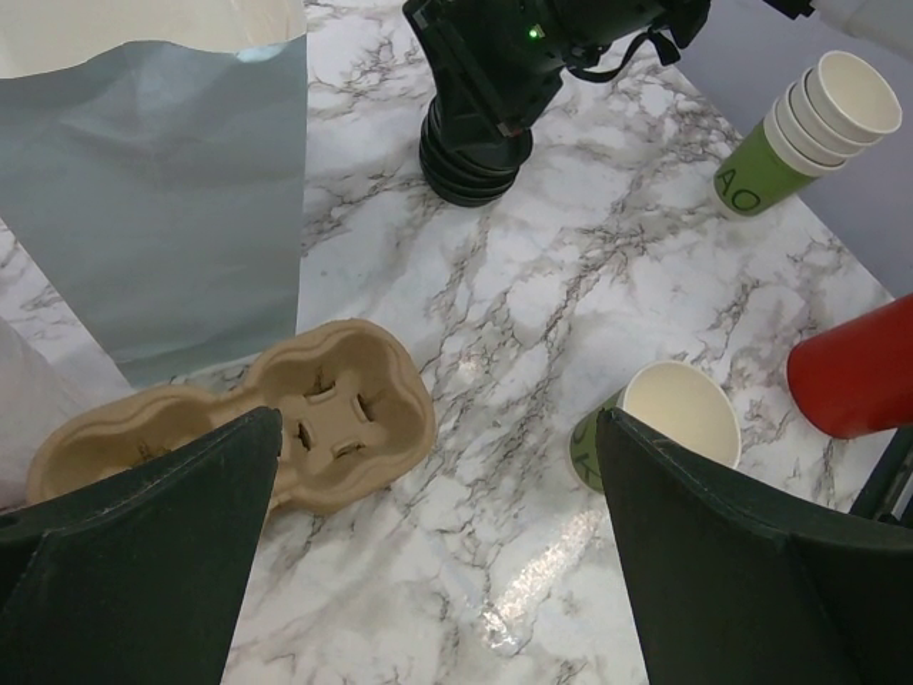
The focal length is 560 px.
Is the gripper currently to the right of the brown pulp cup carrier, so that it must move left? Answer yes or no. yes
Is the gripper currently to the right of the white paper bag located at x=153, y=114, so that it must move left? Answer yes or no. yes
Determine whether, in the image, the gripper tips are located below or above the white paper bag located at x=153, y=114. below
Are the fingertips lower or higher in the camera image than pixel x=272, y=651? higher
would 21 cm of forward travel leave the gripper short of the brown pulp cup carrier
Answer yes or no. no
